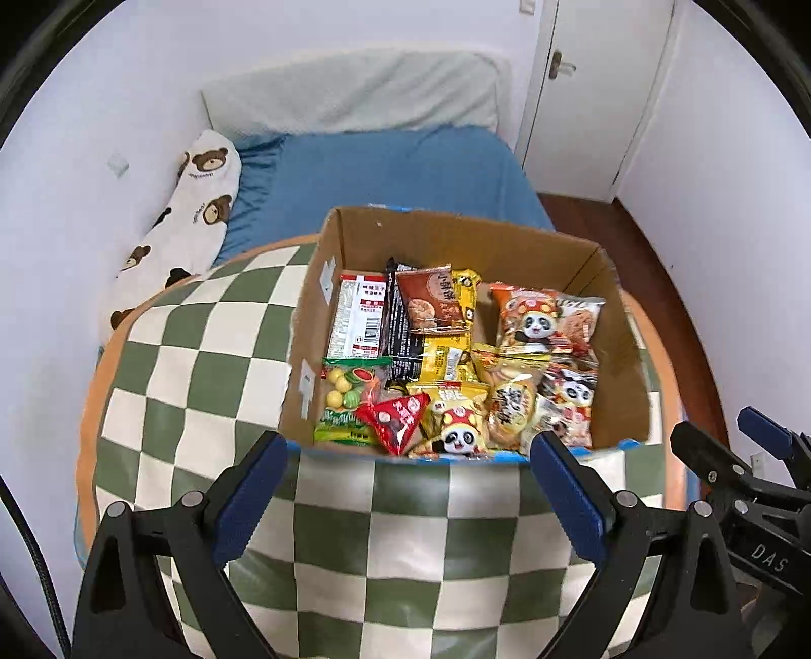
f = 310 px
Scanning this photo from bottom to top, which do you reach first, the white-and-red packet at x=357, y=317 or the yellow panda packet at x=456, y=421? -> the yellow panda packet
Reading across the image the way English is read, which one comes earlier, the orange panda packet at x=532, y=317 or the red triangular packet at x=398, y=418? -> the red triangular packet
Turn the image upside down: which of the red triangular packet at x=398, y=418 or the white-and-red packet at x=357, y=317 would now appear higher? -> the red triangular packet
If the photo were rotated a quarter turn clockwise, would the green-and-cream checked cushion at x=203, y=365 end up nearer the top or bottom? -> top
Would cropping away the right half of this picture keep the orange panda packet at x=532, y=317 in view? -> no
